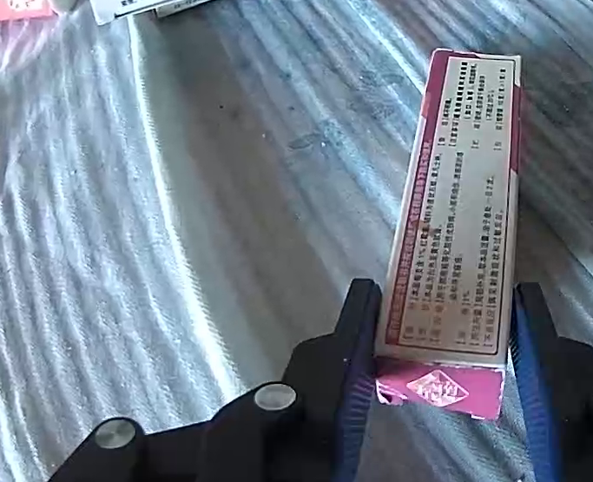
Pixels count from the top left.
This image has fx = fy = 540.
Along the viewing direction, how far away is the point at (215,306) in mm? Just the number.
140

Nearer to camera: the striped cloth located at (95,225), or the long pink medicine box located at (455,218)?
long pink medicine box

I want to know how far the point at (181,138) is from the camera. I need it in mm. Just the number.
166

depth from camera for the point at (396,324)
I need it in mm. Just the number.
111

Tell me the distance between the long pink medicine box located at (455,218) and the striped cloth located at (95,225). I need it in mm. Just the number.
106

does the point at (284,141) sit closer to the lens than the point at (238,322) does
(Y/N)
N

